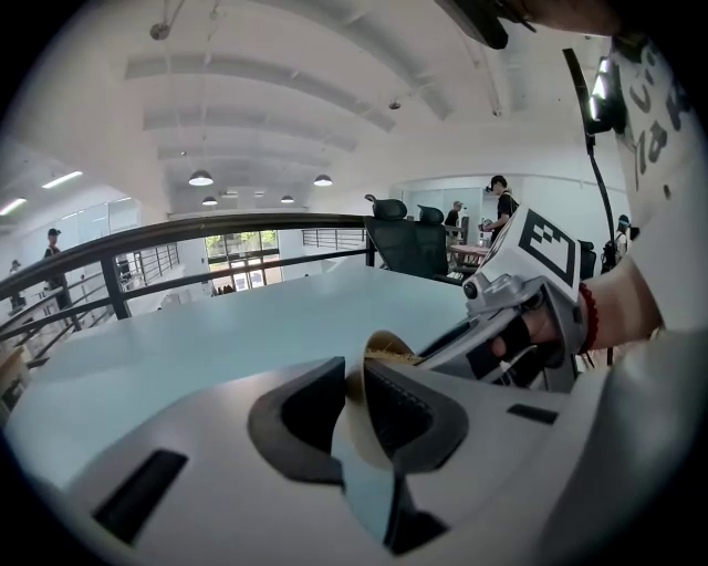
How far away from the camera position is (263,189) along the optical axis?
5352 mm

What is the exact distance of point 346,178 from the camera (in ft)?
16.538

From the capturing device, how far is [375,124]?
3.314 meters

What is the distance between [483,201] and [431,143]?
78.32 inches

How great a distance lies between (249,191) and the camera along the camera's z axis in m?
5.067

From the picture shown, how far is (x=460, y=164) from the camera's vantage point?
108.39 inches

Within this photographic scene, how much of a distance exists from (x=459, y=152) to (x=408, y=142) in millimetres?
1321

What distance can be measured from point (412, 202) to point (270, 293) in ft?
19.256

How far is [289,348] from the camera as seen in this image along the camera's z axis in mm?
258

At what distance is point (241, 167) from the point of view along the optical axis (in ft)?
13.106

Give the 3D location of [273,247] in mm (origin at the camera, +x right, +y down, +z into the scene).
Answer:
(-3203, -1296, 6327)

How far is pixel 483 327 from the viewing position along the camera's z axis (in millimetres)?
97

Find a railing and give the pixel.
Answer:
(167, 236)

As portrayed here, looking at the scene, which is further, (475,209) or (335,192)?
(335,192)

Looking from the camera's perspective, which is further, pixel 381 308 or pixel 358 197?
pixel 358 197

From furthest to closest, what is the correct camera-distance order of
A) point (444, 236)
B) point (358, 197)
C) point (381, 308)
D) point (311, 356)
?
point (358, 197), point (444, 236), point (381, 308), point (311, 356)

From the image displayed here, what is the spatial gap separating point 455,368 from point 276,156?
5.888 m

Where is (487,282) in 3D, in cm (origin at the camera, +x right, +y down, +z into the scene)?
(12.3, 0.3, 12.9)
